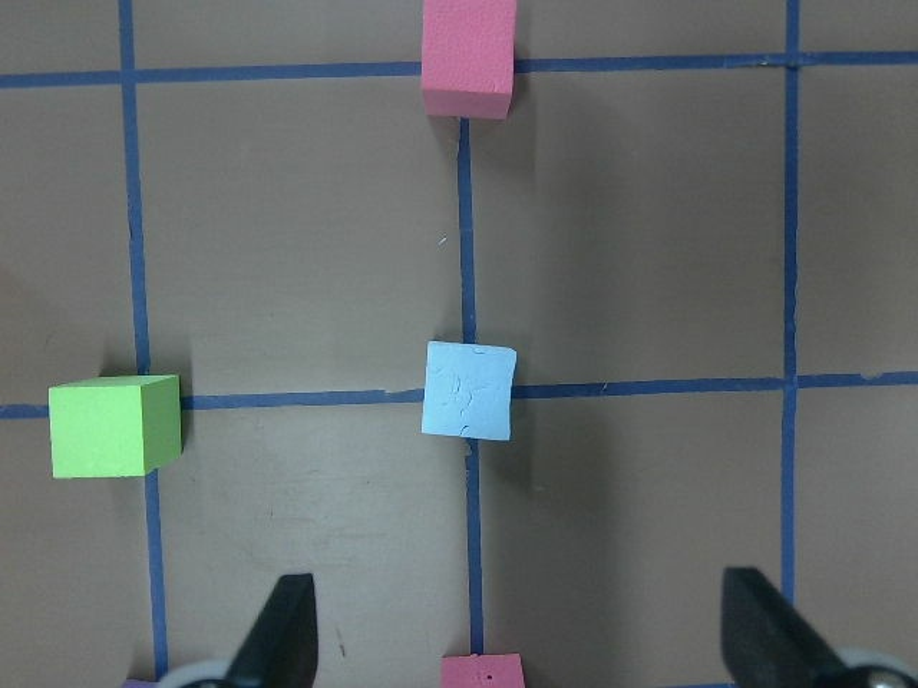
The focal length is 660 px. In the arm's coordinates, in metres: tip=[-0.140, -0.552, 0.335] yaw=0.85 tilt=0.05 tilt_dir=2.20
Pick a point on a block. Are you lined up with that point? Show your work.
Block: at (116, 426)
Going straight down, the gripper lands at: (476, 407)
Offset right in the picture ≈ -0.245 m
Offset up in the picture ≈ -0.010 m
Picture right, in the arm's axes = (cos(yaw), sin(yaw)) = (cos(0.85), sin(0.85)) = (0.660, 0.751)
Picture up, in the arm's axes = (-sin(yaw), cos(yaw)) = (-0.751, 0.660)
Move = offset right × picture right + offset up × picture up = -0.245 × (0.660, 0.751) + (-0.010) × (-0.751, 0.660) = (-0.154, -0.191) m
Goal = tip + move = (-0.140, -0.552) + (-0.154, -0.191) = (-0.294, -0.743) m
Length of the move = √((-0.154)² + (-0.191)²) = 0.245 m
Lined up (within 0.02 m)? 0.245 ≥ 0.02, so no
